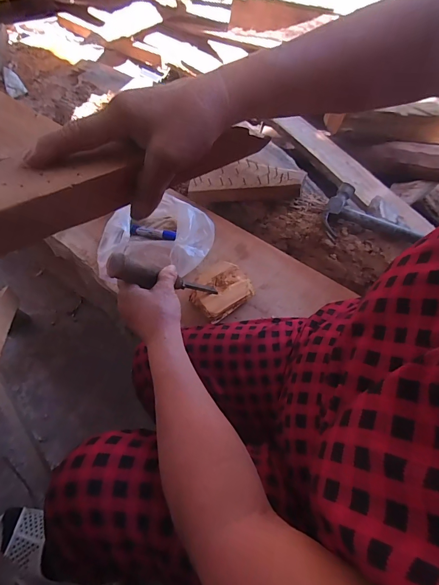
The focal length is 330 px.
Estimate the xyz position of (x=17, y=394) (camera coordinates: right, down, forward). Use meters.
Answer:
(-0.527, 0.265, 0.866)

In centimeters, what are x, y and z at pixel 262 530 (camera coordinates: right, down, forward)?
(2.8, 15.4, 21.5)

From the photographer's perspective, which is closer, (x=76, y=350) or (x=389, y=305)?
(x=389, y=305)

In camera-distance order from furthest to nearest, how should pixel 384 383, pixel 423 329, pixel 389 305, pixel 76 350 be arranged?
pixel 76 350 > pixel 389 305 > pixel 423 329 > pixel 384 383

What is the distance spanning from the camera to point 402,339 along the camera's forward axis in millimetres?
231

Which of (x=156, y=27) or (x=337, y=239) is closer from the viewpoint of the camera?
(x=337, y=239)

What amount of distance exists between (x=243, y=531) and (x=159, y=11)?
6.938ft

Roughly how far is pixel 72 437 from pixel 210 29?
195.3cm

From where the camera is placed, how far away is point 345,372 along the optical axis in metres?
0.259

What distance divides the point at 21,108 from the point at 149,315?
3.398 feet

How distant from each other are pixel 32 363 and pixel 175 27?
170.8 cm

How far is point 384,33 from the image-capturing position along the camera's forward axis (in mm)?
240

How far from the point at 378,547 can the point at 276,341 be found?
0.314 meters

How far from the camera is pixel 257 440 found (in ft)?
1.393

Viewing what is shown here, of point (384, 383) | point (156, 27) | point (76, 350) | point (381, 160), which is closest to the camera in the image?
point (384, 383)

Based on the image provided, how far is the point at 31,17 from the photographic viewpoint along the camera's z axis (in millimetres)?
1812

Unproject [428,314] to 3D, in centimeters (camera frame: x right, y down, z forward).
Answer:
(13.6, 1.4, 21.7)

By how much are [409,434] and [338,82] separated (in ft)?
0.822

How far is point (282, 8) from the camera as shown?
1563mm

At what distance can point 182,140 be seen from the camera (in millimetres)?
232

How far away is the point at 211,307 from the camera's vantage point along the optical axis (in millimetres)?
576

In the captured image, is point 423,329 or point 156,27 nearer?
point 423,329

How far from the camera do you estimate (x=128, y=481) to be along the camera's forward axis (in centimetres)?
28.7
